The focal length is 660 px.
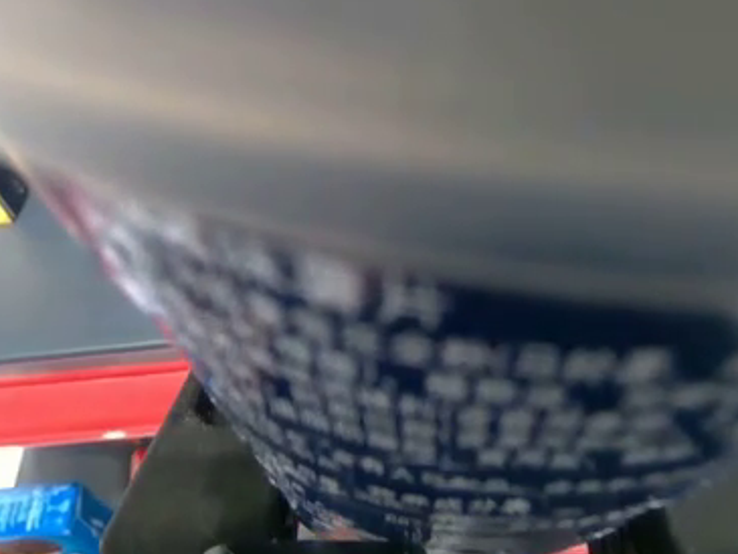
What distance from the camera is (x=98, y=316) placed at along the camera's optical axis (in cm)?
34.8

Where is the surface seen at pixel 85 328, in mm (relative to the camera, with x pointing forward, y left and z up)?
(344, 147, -27)

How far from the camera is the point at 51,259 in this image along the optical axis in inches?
14.48

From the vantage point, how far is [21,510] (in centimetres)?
59.8

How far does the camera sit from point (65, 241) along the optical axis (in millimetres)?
377

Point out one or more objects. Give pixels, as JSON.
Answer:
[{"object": "dark blue printed container", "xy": [457, 375]}]

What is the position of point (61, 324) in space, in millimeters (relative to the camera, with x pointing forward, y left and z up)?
(345, 160, -25)

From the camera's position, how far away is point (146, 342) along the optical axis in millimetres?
339

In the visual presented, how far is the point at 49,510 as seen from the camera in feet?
1.967

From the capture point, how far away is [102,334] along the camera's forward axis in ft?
1.122

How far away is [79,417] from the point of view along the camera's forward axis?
0.343 metres
